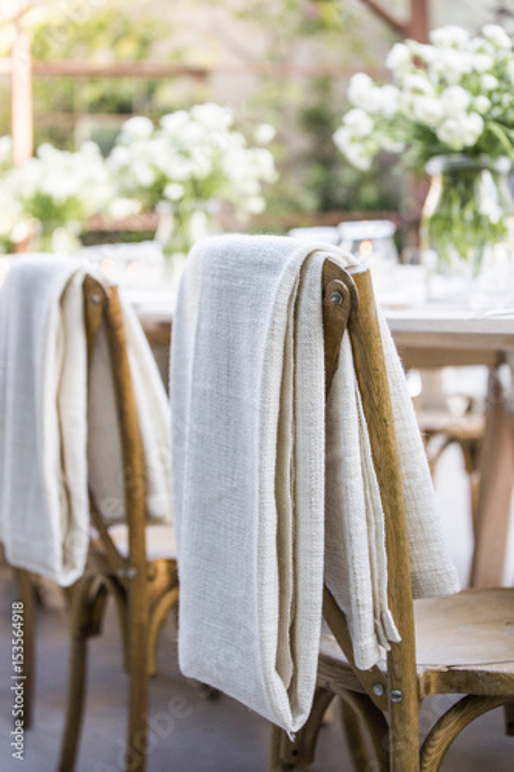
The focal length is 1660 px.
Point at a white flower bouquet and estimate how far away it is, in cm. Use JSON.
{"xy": [192, 169], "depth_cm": 310.2}
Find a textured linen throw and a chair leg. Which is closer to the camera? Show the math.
Textured linen throw: at (278, 480), depth: about 184.8 cm
Chair leg: at (27, 641), depth: about 273.4 cm
Comparison: 184.8 < 273.4
Answer: textured linen throw
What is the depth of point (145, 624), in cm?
234.6
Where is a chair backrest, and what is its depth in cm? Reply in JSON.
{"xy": [388, 474], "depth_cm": 183.7}
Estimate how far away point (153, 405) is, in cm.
237.9
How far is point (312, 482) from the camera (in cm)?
182.8
